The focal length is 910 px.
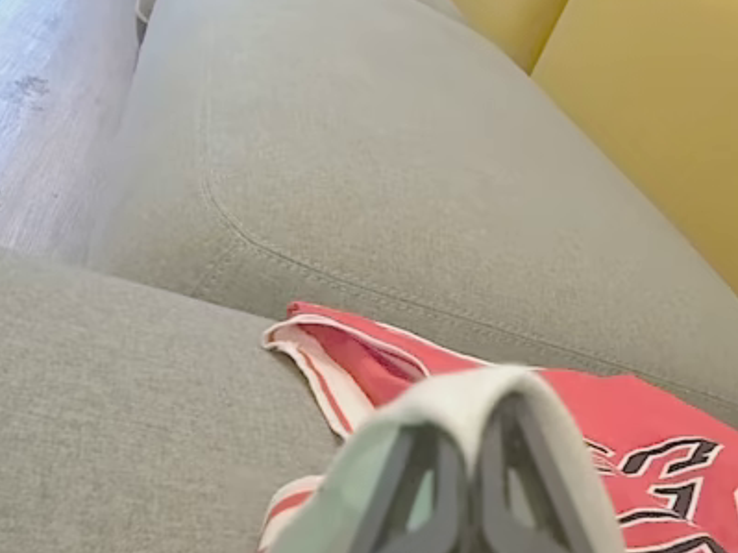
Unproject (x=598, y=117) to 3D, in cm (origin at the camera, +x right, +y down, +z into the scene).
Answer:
(34.0, -23.6, 133.4)

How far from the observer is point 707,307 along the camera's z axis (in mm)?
739

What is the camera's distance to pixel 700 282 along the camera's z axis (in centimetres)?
80.7

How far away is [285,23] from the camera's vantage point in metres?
0.929

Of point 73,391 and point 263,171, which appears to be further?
point 263,171

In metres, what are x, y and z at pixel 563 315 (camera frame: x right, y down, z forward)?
(0.131, 0.026, 0.603)

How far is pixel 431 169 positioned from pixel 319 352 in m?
0.354

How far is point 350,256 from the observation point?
55.3 cm

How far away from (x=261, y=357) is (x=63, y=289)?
0.073 metres

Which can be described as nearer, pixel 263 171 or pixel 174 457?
pixel 174 457

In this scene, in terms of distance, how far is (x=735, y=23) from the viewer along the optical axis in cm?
111.1

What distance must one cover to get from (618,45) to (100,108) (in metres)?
0.811

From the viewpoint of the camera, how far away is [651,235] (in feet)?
2.809

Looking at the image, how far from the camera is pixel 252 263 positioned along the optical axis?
0.536 meters

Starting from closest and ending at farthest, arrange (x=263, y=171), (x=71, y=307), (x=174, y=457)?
(x=174, y=457) → (x=71, y=307) → (x=263, y=171)

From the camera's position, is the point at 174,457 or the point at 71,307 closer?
the point at 174,457

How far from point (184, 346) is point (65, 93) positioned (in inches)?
49.99

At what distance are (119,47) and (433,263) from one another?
1.388 meters

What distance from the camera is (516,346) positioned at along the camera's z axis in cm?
57.1

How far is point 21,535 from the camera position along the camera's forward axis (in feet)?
0.709

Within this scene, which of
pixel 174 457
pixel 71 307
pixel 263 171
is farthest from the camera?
pixel 263 171

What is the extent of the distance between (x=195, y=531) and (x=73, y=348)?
0.294 feet

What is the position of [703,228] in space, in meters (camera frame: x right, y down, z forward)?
(0.381, -0.056, 1.005)
